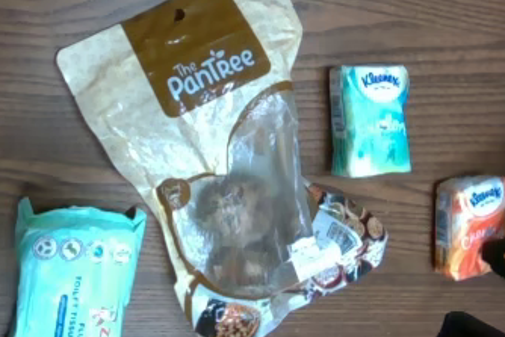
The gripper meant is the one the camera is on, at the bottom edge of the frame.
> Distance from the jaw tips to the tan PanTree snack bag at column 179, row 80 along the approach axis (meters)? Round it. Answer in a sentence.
The approach-axis offset between the TCP and the tan PanTree snack bag at column 179, row 80 is 0.21 meters.
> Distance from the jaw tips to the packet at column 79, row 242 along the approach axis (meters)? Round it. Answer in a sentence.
The approach-axis offset between the TCP and the packet at column 79, row 242 is 0.17 meters.
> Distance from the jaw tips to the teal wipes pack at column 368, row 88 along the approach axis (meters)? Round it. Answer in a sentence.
The approach-axis offset between the TCP and the teal wipes pack at column 368, row 88 is 0.24 meters.
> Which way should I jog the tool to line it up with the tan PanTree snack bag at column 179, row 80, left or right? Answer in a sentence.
To grasp the tan PanTree snack bag at column 179, row 80, the jaws have to slide left.
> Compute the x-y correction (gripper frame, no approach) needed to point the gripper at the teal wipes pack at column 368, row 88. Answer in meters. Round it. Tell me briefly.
The gripper should go 0.11 meters right and 0.03 meters down.
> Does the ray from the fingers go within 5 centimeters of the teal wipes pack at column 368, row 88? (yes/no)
no
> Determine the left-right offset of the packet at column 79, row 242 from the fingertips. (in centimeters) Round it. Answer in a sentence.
To line the gripper up with the packet at column 79, row 242, it needs to move 7 centimeters left.
